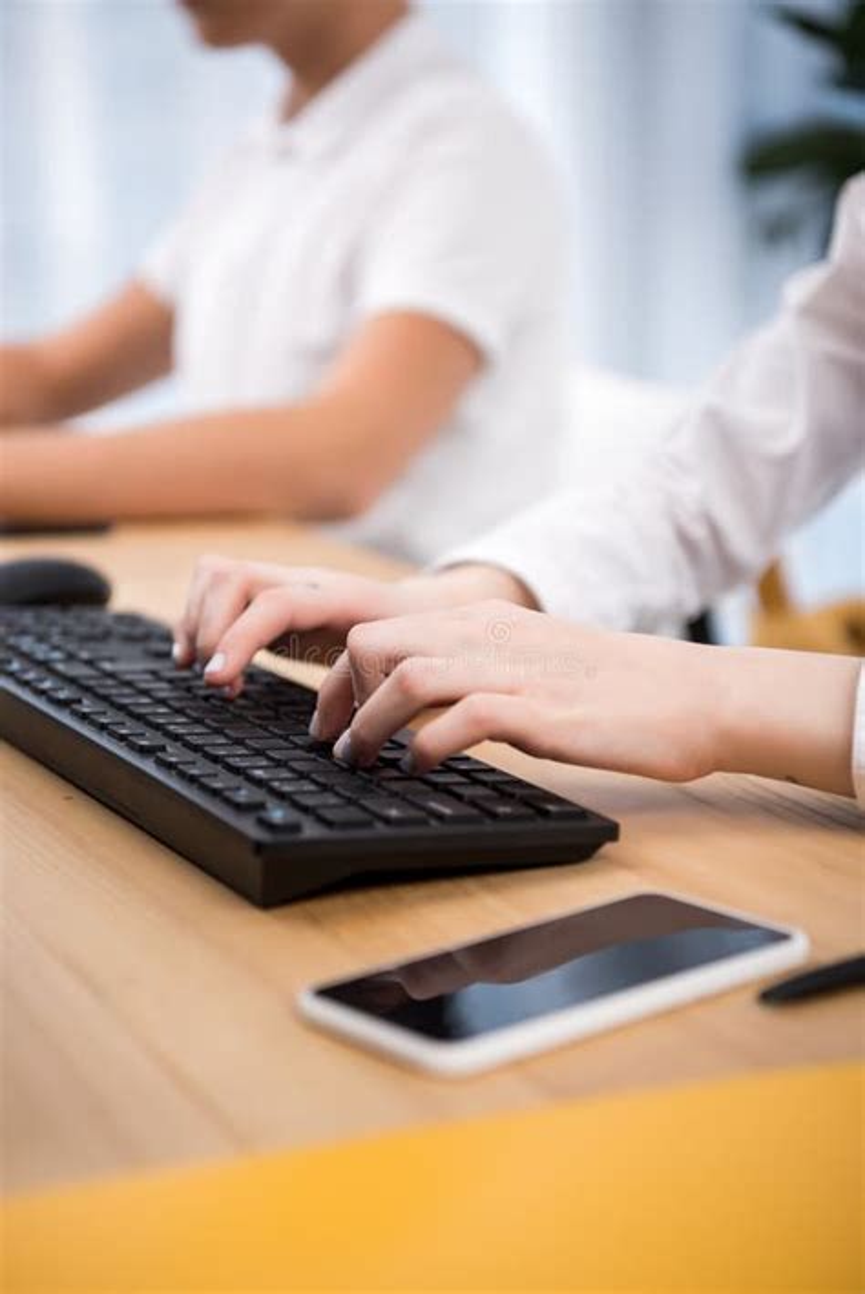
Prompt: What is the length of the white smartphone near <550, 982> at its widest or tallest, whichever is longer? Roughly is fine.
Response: My estimate is 13 cm.

